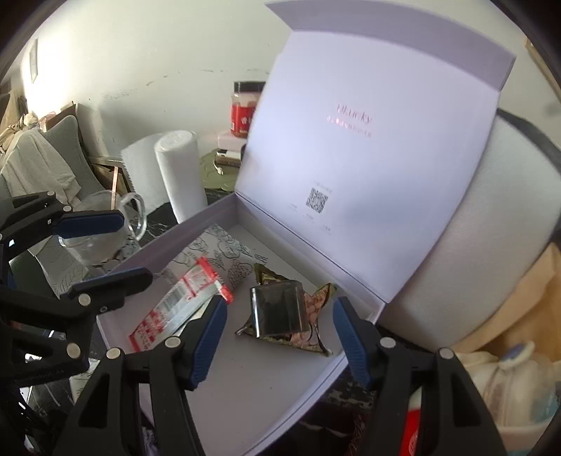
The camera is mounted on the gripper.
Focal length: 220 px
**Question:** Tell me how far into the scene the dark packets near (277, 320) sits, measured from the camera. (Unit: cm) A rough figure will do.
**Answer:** 17 cm

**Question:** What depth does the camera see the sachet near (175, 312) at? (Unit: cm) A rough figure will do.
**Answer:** 18 cm

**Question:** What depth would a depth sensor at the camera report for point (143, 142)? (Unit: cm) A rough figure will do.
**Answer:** 24 cm

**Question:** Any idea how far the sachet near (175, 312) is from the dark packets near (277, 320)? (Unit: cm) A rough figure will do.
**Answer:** 10 cm

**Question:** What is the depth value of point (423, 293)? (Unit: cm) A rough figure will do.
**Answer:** 17 cm

